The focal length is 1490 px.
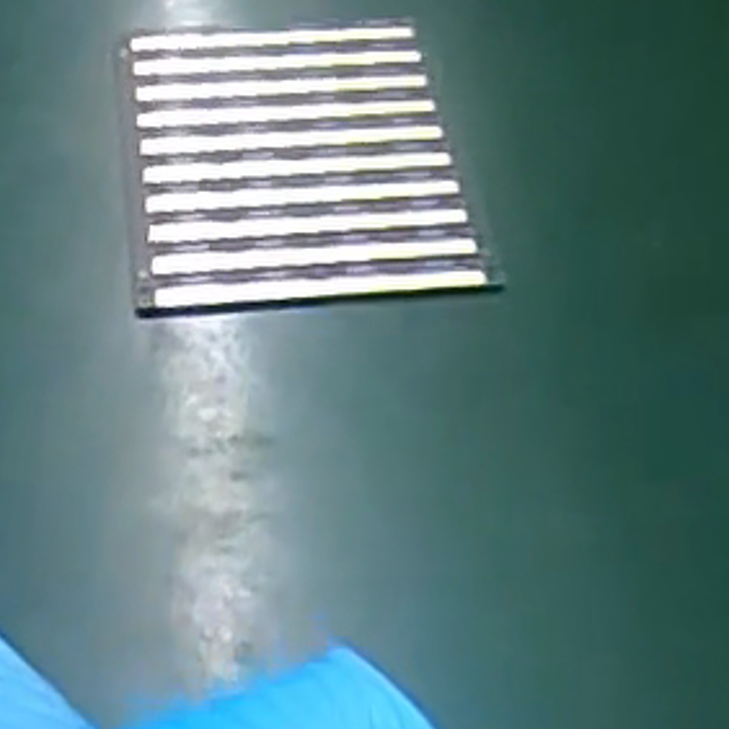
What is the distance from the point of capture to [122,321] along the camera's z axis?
0.348 meters

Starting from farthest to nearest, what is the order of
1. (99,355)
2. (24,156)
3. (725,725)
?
(24,156), (99,355), (725,725)

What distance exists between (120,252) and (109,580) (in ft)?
0.278

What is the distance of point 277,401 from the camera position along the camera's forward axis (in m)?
0.338

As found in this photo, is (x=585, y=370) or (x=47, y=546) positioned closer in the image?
(x=47, y=546)

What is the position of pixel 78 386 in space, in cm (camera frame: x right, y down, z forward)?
(-6.6, 0.5, 34.2)

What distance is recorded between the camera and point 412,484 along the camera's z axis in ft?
1.082

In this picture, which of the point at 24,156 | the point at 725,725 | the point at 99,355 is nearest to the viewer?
the point at 725,725

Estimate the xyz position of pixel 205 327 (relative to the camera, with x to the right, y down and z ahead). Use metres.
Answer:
(-0.037, -0.009, 0.347)

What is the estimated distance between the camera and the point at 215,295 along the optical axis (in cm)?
35.3

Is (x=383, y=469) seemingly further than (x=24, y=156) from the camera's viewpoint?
No

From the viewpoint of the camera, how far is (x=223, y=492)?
0.323 m

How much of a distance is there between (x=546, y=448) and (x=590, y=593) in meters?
0.033

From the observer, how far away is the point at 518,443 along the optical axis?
33.5 centimetres

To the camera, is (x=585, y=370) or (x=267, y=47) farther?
(x=267, y=47)

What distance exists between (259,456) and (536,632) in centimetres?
6.8

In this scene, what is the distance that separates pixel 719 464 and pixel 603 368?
0.033 metres

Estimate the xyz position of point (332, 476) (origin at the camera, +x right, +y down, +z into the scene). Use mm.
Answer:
(-7, 24, 329)

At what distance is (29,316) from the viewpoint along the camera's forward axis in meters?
0.353

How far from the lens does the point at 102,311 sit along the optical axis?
1.149 ft

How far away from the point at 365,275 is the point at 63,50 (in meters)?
0.111

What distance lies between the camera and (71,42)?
1.310 feet

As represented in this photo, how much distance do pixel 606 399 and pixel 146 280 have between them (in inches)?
4.33
